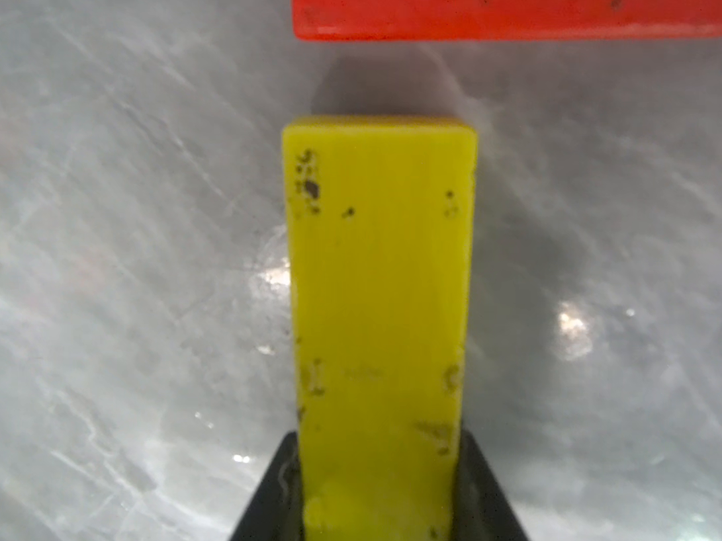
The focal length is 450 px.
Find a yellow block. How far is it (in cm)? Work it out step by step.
Pixel: (406, 368)
Edge pixels: (296, 359), (463, 359)
Apparent size = 463 - 296 = 167 px
Physical size: about 2.8 cm
Depth = focal length * physical size / apparent size = 450 * 2.8 / 167 = 7.5 cm
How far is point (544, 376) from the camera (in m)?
0.09
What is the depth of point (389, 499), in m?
0.08
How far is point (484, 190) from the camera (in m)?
0.08
